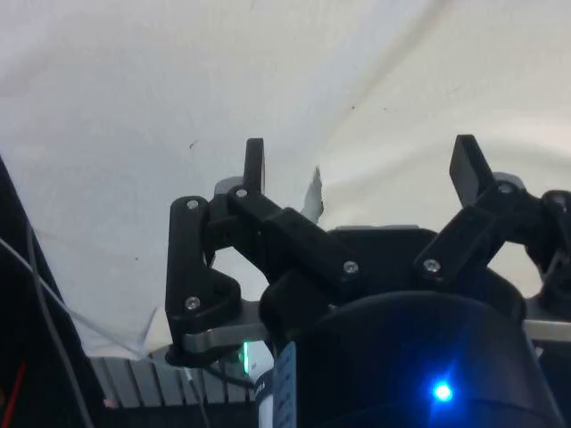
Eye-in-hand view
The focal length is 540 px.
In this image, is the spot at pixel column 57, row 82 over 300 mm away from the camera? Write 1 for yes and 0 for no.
1
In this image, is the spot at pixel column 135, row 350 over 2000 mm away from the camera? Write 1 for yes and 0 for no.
0
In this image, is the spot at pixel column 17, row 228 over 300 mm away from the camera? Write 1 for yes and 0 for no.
1
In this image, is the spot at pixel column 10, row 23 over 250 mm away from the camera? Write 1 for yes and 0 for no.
1
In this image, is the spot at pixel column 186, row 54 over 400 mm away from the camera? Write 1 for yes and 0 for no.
1
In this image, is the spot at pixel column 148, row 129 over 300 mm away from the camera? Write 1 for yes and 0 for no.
1
